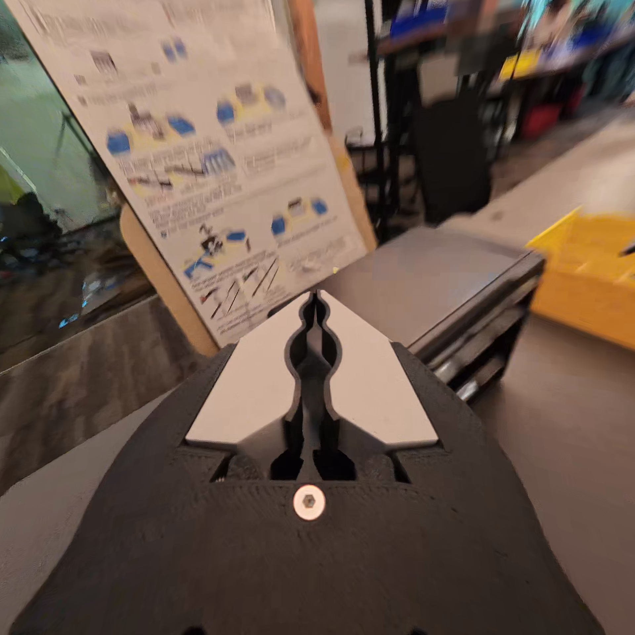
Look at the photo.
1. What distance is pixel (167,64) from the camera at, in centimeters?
Approx. 32.0 cm
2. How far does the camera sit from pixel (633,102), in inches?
Approx. 47.6 in
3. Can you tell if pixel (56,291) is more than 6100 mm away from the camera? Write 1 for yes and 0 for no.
0
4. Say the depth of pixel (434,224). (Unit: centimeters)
Approx. 96.7 cm
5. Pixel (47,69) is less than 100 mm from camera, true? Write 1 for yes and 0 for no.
0
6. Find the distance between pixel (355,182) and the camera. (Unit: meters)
Approx. 0.438 m
